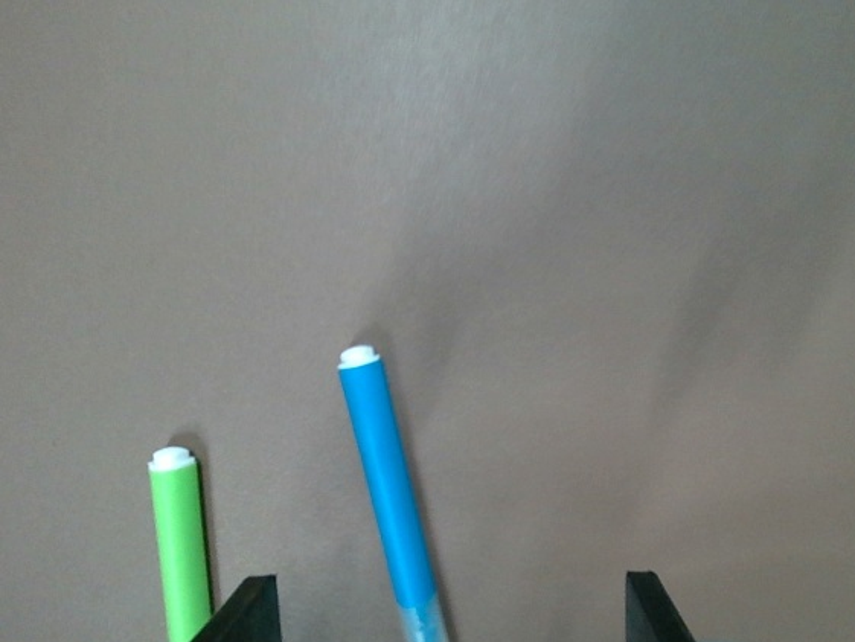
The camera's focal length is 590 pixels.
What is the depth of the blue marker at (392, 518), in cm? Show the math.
Actual size ≈ 1.4 cm
Edge pixels: (379, 522), (417, 513)
Apparent size = √((417 - 379)² + (522 - 513)²) = 39 px
Distance from the camera = focal length · actual size / apparent size = 590 · 1.4 / 39 = 21.2 cm
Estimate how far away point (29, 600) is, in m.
0.218
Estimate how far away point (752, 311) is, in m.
0.224
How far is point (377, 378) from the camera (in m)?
0.204
